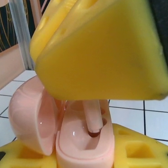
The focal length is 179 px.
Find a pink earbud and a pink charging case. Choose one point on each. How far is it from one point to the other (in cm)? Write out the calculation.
Pink earbud: at (94, 122), depth ≈ 6.8 cm
Pink charging case: at (80, 139), depth ≈ 6.6 cm
Offset across the image ≈ 0.8 cm
Depth offset = 6.8 − 6.6 = 0.2 cm
Straight-line distance = √(offset across the image² + depth offset²) = √(0.8² + 0.2²) = 0.8 cm
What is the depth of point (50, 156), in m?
0.062
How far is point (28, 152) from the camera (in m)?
0.066
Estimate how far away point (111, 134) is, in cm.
6.6
